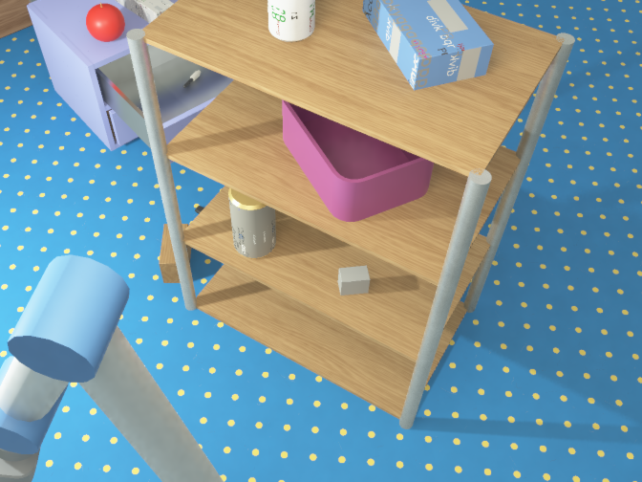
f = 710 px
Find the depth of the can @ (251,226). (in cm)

102.2 centimetres

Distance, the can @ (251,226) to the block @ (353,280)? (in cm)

16.7 centimetres

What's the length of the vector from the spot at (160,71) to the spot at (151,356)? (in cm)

61.7 centimetres

